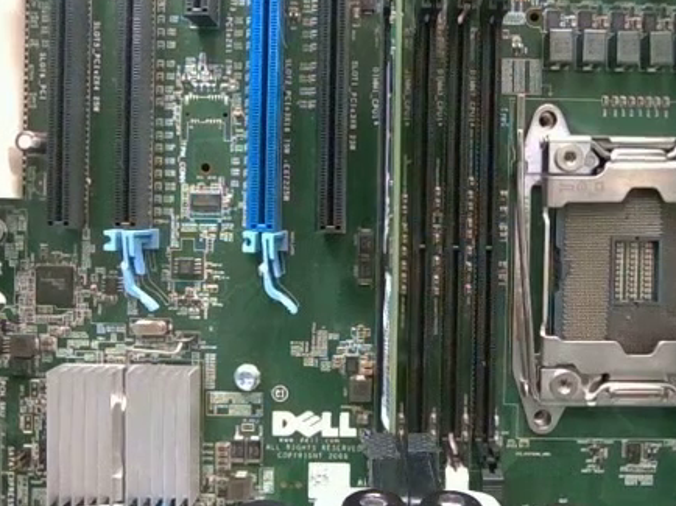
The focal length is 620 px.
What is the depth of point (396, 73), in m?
0.174
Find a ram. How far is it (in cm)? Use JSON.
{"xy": [390, 200], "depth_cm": 18.5}
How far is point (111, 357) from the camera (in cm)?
19.2
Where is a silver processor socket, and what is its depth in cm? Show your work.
Position in the image: (634, 265)
Edges: (636, 405), (642, 138)
Apparent size = √((642 − 636)² + (405 − 138)²) = 267 px
Actual size ≈ 8.3 cm
Distance = focal length × actual size / apparent size = 620 × 8.3 / 267 = 19.3 cm
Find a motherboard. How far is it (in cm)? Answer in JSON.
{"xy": [207, 137], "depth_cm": 19.2}
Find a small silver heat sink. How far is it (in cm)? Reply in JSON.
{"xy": [122, 435], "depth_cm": 18.4}
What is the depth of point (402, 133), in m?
0.190
